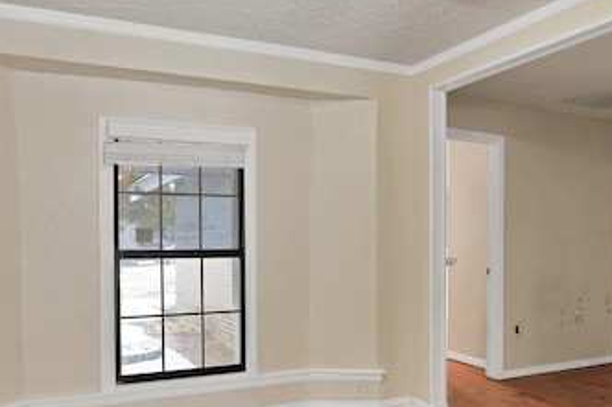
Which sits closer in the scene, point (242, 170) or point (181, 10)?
point (181, 10)

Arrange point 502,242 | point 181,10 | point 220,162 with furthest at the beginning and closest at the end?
point 502,242 → point 220,162 → point 181,10

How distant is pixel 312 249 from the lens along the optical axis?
3.95m

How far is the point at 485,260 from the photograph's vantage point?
5380 mm

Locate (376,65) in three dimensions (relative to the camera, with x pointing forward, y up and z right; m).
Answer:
(4.01, 0.97, 0.50)

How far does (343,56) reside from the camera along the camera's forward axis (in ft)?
12.7

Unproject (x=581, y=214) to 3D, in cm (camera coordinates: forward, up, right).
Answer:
(560, -13, 276)

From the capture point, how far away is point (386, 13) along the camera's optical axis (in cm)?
321

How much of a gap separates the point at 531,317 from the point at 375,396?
84.1 inches

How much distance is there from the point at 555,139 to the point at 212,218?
143 inches

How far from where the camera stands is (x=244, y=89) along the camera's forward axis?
3684 millimetres

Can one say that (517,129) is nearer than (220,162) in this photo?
No

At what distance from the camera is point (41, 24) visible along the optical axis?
9.94 ft

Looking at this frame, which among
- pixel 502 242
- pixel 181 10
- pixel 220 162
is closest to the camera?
pixel 181 10

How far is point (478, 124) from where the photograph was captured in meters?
5.04

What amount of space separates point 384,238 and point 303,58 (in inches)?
54.8

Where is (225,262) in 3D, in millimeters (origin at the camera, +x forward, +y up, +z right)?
(3771, -425, -574)

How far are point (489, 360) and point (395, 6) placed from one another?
11.1ft

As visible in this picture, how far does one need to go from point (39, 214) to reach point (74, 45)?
101 centimetres

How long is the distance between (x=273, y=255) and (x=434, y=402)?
159cm

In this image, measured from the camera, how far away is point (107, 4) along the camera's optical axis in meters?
2.98

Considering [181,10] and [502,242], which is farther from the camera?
[502,242]

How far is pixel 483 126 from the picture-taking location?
16.6ft
